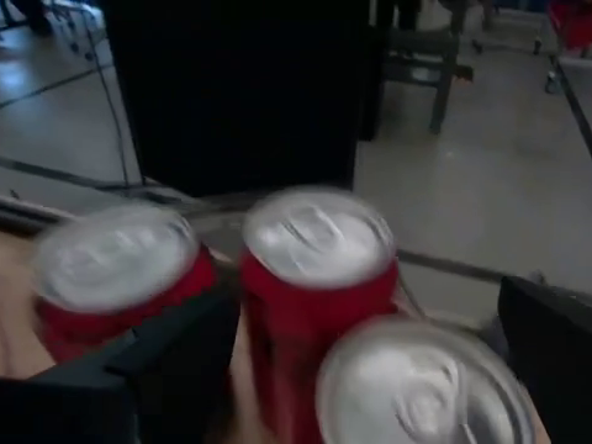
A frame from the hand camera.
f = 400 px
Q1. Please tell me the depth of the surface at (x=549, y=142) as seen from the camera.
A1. Depth: 2419 mm.

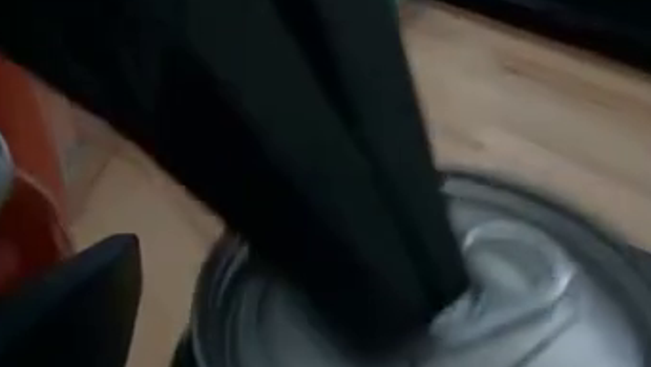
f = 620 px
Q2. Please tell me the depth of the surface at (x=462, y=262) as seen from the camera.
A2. Depth: 78 mm.

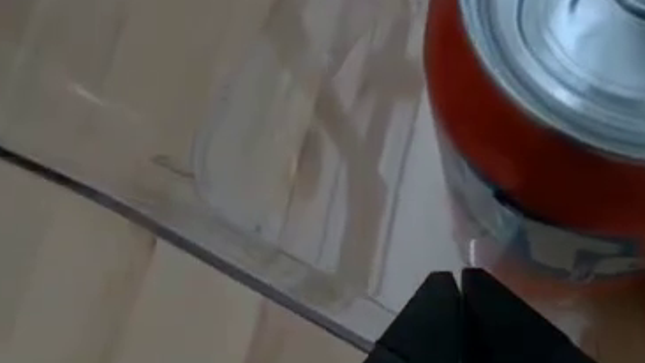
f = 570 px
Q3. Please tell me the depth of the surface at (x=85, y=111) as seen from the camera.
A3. Depth: 257 mm.

